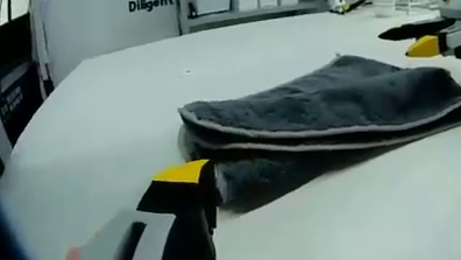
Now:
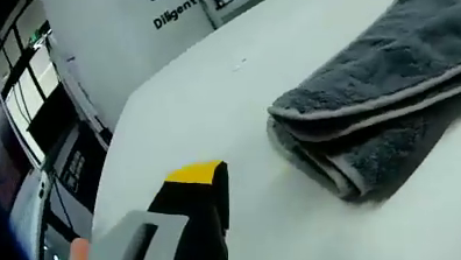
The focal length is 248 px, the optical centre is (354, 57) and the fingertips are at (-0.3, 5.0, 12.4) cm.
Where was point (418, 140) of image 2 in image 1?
[283, 175]
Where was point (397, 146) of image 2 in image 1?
[262, 172]
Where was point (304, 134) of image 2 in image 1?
[196, 136]
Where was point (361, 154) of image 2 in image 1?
[232, 168]
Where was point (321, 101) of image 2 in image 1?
[216, 116]
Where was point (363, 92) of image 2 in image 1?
[252, 122]
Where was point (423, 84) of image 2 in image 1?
[304, 132]
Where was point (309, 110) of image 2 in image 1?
[204, 118]
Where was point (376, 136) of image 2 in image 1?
[248, 159]
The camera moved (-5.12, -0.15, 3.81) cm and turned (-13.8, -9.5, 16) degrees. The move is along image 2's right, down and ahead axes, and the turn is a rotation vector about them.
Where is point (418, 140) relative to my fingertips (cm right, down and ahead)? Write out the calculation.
In image 1: (283, 175)
Lens distortion: too large to triangulate
Depth by eye ≈ 17.4 cm
Right of the camera ≈ 4.8 cm
Down from the camera ≈ 6.3 cm
Offset = (right, down, depth) − fingertips = (4.8, 6.3, 17.4) − (-0.3, 5.0, 12.4) = (5.1, 1.3, 5.0) cm
If I closed now, would that point be between the fingertips? no
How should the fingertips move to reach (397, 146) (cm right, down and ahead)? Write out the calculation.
In image 1: (262, 172)
Lens distortion: too large to triangulate
Depth by eye ≈ 16.8 cm
Right of the camera ≈ 3.1 cm
Down from the camera ≈ 6.4 cm
Offset = (right, down, depth) − fingertips = (3.1, 6.4, 16.8) − (-0.3, 5.0, 12.4) = (3.4, 1.4, 4.4) cm
If I closed now, would that point be between the fingertips? no
